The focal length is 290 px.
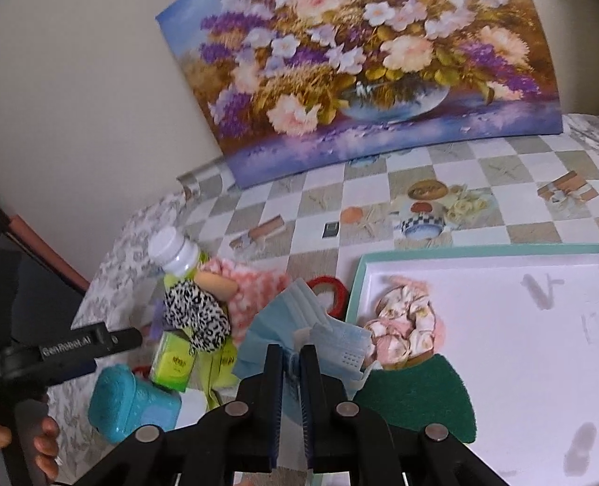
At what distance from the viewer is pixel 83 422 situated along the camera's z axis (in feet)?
1.071

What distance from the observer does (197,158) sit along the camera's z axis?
0.643m

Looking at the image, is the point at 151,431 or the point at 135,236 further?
the point at 135,236

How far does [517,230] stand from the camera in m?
0.248

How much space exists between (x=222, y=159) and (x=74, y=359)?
494 millimetres

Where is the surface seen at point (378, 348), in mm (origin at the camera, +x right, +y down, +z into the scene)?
(63, 81, 210)

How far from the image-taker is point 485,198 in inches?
11.45

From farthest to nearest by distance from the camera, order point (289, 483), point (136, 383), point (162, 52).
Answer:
point (162, 52) > point (136, 383) > point (289, 483)

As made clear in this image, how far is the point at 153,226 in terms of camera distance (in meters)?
0.639

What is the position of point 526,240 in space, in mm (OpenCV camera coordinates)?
(241, -11, 237)

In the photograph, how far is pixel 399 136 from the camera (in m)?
0.401

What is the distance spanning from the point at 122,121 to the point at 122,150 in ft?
0.310

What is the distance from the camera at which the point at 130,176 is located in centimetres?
71.3

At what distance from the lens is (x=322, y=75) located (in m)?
0.380

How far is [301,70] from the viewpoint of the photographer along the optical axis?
383mm

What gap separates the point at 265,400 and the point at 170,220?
0.614 meters

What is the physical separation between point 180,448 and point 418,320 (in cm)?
20.6

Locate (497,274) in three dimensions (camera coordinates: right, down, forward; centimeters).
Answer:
(19.0, 2.4, 22.9)

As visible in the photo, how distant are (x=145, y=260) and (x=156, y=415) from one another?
37.8 cm

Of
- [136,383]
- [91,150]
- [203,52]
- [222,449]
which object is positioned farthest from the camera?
[91,150]

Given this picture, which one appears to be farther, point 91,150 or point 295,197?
point 91,150

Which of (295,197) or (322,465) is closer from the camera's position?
(322,465)

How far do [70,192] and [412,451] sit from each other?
45.93 inches
